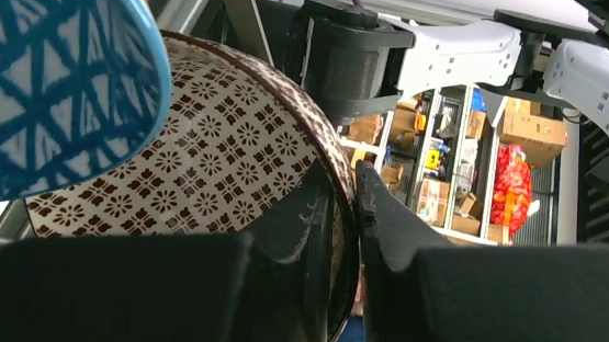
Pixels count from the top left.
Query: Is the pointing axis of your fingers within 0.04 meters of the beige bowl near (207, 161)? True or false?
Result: False
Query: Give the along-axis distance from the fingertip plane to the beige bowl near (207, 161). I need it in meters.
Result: About 0.005 meters
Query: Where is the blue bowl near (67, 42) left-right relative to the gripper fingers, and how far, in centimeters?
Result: 4.3 centimeters to the left
